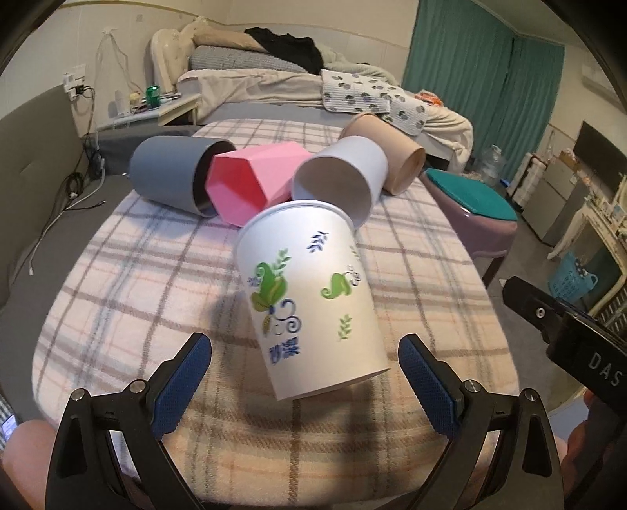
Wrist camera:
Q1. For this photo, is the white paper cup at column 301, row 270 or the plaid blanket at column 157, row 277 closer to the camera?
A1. white paper cup

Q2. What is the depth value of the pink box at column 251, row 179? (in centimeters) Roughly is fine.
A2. 17

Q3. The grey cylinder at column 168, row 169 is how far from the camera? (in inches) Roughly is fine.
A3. 6

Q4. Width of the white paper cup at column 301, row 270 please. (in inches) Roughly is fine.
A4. 2

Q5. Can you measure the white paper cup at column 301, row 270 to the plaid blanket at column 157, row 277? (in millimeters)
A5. 121

